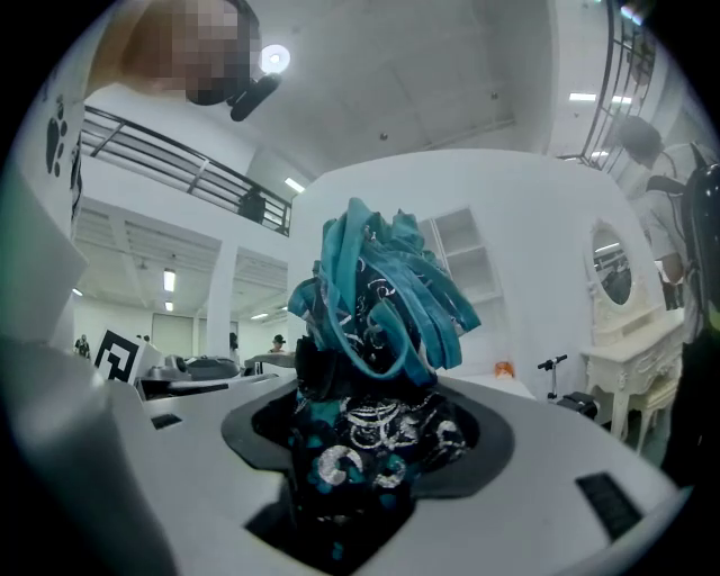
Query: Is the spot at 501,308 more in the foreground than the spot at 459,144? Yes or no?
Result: Yes
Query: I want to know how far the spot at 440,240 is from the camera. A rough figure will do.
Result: Roughly 1.10 meters
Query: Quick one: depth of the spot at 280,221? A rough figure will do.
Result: Roughly 2.99 meters
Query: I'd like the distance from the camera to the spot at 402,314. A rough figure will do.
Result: Roughly 0.08 meters
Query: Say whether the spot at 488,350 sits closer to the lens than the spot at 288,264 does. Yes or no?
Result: Yes
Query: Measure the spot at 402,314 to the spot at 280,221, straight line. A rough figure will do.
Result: Roughly 3.58 meters
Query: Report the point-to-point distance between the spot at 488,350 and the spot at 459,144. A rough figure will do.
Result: Roughly 4.17 meters
